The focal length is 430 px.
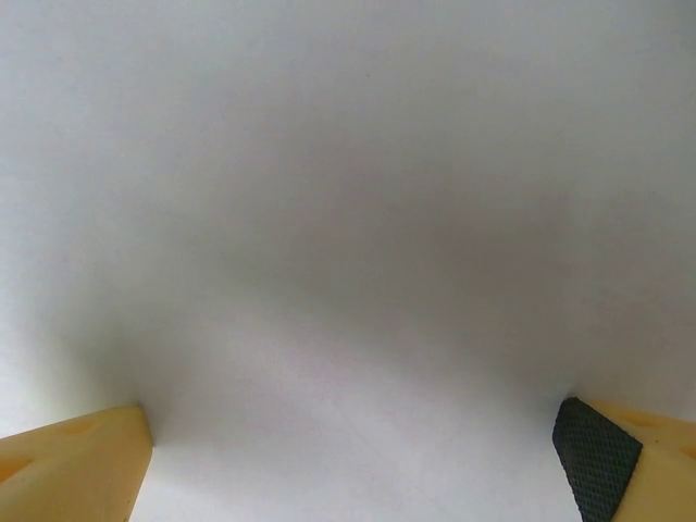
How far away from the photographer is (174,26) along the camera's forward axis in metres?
0.06

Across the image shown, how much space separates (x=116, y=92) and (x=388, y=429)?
0.08 m

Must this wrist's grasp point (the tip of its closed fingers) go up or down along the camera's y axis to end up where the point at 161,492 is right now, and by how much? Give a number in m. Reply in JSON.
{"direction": "down", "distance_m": 0.021}

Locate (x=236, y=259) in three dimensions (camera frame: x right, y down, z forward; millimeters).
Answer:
(-21, 0, 78)

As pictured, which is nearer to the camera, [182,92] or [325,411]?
[182,92]

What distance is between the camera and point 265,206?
7.4 cm

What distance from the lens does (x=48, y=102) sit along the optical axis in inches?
2.65

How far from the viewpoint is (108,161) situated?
0.233 feet

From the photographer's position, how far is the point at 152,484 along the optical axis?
0.332 ft

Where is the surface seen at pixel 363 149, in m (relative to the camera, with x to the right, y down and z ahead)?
(0.002, -0.018, 0.070)

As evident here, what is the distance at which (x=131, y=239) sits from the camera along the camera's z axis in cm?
7.7

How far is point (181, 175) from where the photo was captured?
7.2 cm

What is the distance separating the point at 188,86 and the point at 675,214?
0.280 feet

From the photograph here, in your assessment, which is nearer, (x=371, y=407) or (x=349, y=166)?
(x=349, y=166)

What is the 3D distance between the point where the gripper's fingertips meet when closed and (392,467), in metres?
0.02

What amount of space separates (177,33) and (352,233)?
41 mm

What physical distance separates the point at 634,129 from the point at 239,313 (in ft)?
0.25

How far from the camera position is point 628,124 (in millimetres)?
68

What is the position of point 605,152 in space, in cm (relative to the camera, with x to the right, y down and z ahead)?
(4.2, -1.8, 7.0)

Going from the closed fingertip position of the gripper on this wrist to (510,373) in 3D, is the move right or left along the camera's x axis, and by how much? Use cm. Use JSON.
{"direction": "right", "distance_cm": 3.2}

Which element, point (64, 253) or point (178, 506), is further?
point (178, 506)

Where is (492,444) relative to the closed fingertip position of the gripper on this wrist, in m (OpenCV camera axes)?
(0.031, 0.006, 0.002)

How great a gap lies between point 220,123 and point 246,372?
4.9 cm

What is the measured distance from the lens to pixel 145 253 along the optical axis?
0.254 feet
